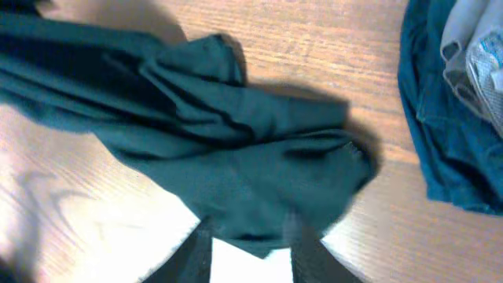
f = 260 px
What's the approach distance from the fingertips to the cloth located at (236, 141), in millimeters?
roughly 207 mm

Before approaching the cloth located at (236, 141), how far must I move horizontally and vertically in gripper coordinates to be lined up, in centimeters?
left 1.6 cm / down 5.9 cm

